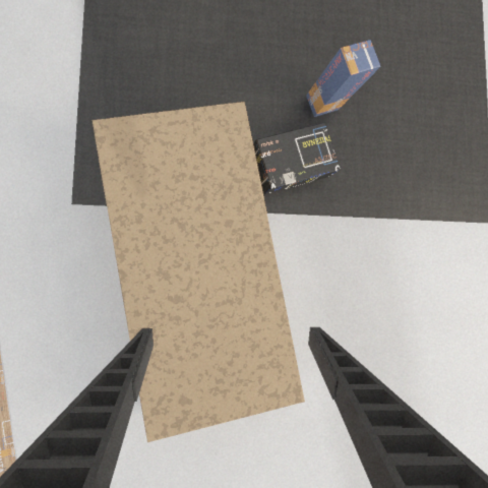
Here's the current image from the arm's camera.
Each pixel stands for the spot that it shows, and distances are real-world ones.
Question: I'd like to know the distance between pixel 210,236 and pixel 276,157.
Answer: 8 centimetres

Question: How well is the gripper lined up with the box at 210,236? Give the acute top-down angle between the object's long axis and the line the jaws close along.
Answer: 80 degrees

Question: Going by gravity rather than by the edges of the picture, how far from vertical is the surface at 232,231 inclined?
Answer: 90 degrees

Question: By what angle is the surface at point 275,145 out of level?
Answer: 0 degrees

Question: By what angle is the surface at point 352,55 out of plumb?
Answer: 89 degrees

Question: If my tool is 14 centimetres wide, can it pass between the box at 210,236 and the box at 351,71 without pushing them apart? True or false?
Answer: false

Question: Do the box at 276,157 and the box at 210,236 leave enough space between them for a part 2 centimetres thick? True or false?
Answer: false

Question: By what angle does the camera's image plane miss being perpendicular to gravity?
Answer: 12 degrees

